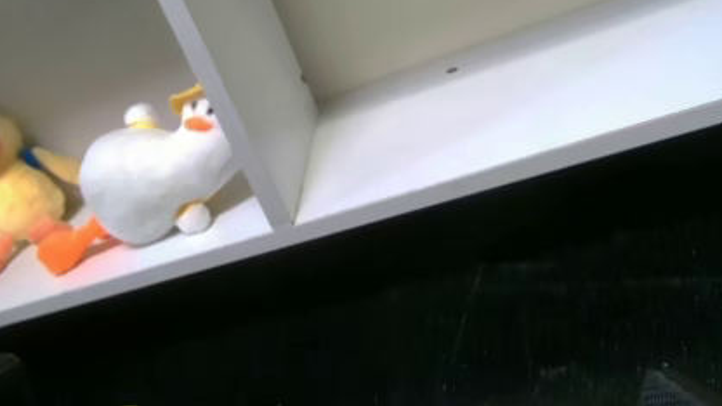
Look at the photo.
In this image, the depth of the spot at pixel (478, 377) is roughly 30.5 centimeters.
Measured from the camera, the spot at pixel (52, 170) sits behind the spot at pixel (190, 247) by 11.3 centimeters.
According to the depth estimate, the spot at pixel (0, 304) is 36.5 centimeters from the camera.
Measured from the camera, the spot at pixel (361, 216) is 31.4 centimeters away.
